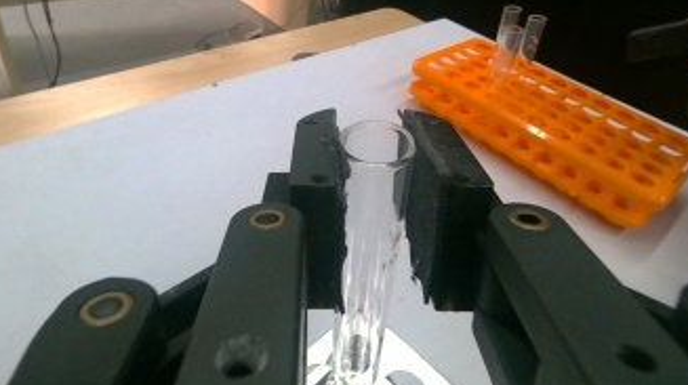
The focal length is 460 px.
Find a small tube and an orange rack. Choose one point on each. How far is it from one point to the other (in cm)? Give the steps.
Small tube: at (535, 22), depth: about 40.2 cm
Orange rack: at (592, 148), depth: about 37.5 cm
Offset across the image: about 11.7 cm
Depth offset = 40.2 - 37.5 = 2.7 cm
Straight-line distance = sqrt(offset across the image^2 + depth offset^2) = sqrt(11.7^2 + 2.7^2) = 12.0 cm
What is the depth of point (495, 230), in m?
0.07
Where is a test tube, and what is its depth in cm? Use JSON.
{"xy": [377, 144], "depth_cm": 10.3}
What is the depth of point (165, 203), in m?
0.33
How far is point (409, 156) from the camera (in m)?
0.09
